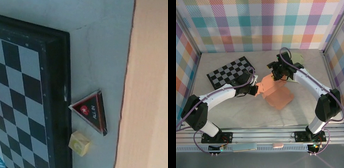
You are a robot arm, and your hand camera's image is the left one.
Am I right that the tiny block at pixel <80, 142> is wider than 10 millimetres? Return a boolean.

true

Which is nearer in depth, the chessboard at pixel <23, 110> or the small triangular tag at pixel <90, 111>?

the small triangular tag

